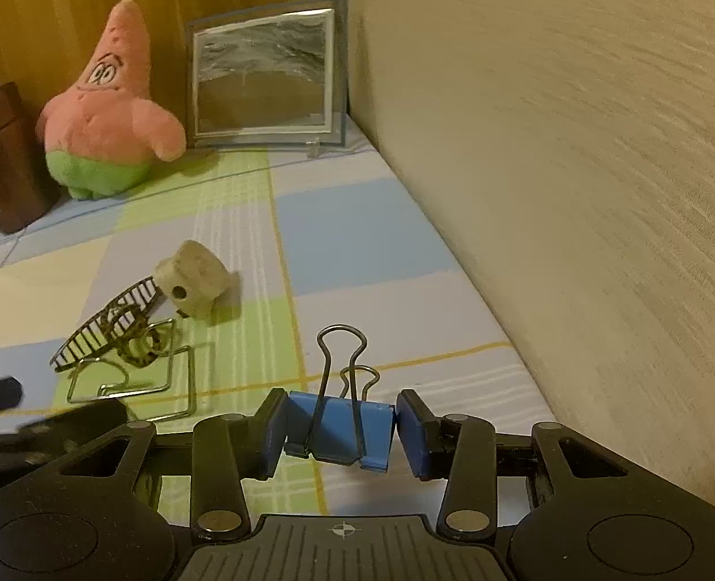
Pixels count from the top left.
the pastel checked tabletop near (356,228) rearward offset from the point at (388,369): 105 mm.
the blue metal binder clip near (344,429) depth estimate: 127 mm.
depth at the point at (465,507): 61 mm.
more distant of the point at (601,372) / the point at (438,191): The point at (438,191).
the pastel checked tabletop near (356,228) to the blue metal binder clip near (344,429) straight line: 224 mm.
the point at (473,71) z-depth: 210 mm.
the point at (468,340) distance from viewpoint: 236 mm.
